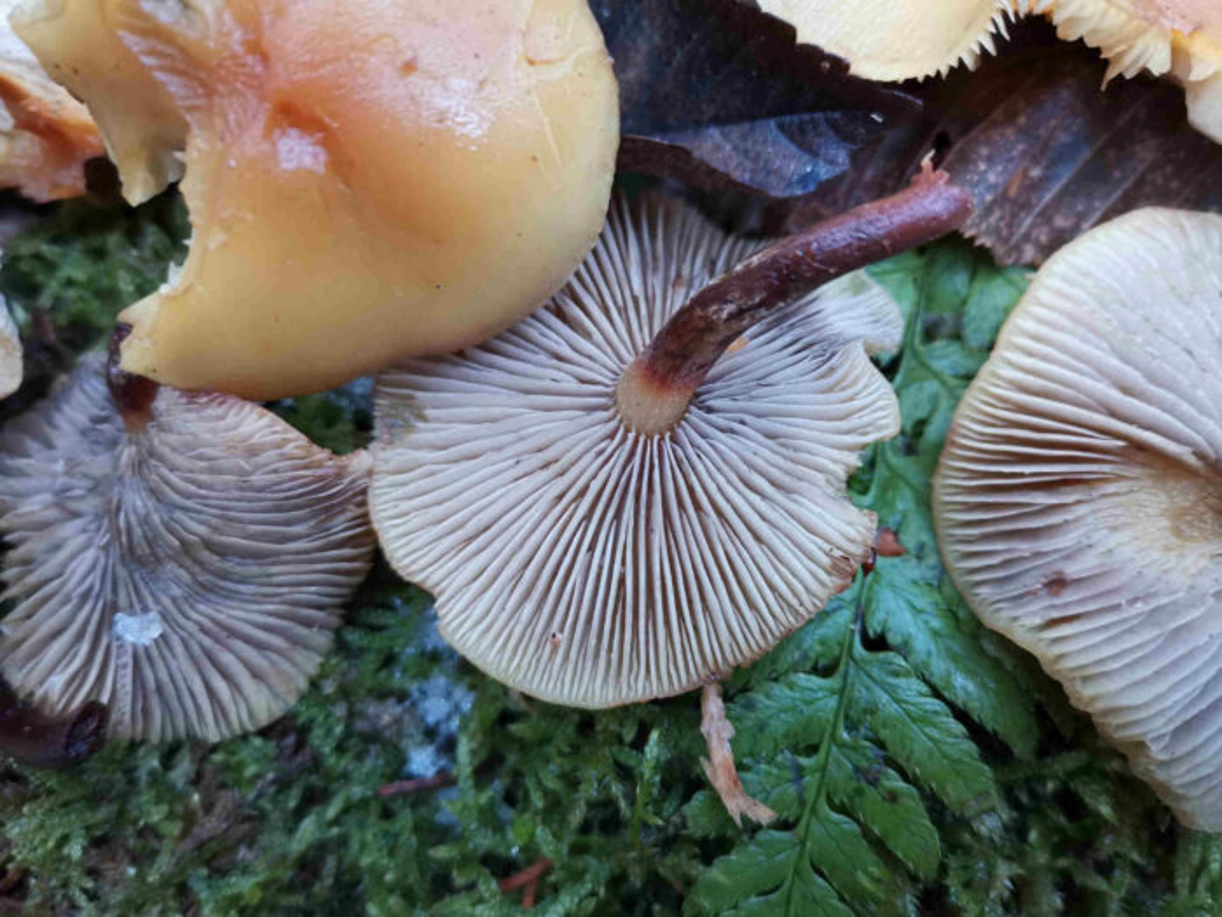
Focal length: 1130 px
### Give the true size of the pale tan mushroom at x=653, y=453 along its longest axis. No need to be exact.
Approximately 0.06 m.

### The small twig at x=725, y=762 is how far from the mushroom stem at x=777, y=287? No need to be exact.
Approximately 0.04 m.

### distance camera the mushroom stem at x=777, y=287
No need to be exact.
Approximately 0.09 m.

